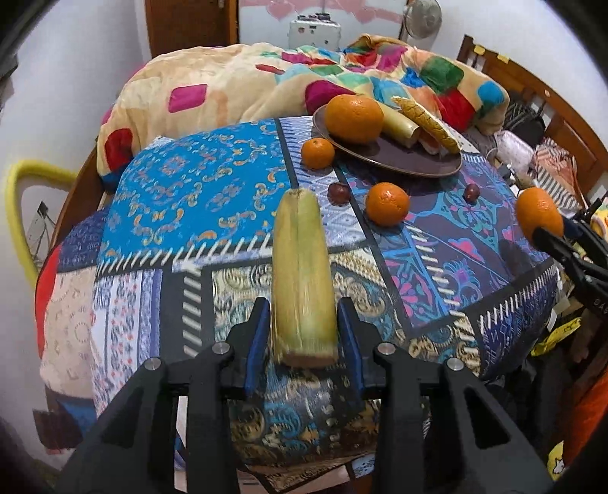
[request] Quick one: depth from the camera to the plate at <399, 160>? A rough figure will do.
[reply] around 24 cm
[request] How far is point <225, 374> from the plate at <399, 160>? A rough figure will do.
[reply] around 26 cm
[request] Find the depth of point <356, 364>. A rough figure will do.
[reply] around 7 cm
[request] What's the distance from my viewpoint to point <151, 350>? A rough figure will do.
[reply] around 12 cm
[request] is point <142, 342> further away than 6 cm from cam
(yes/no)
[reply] yes
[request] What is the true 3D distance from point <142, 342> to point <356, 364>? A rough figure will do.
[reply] around 14 cm
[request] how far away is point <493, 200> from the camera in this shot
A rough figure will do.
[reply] around 22 cm
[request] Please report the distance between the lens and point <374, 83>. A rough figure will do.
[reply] around 49 cm
